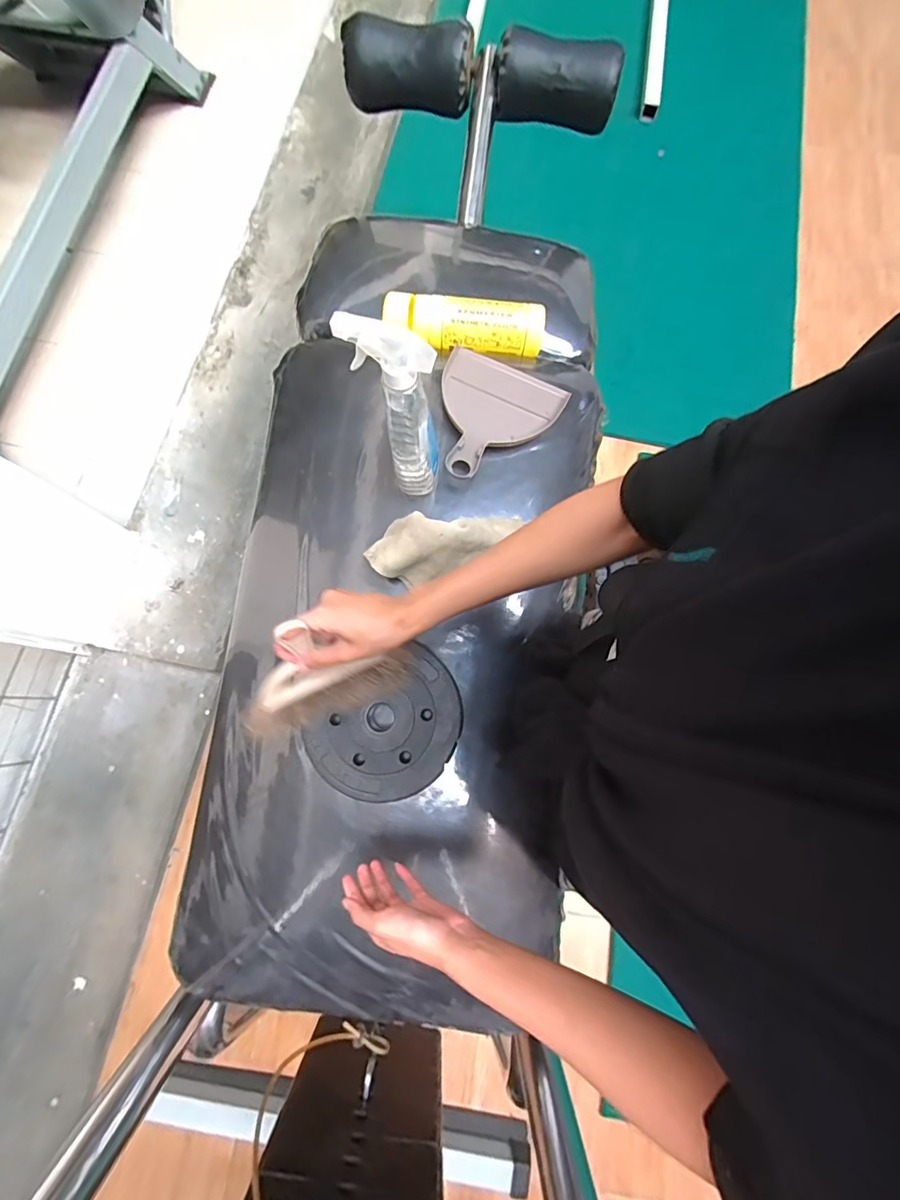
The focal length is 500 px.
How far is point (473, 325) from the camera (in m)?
0.673
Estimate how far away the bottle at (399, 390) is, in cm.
51.6
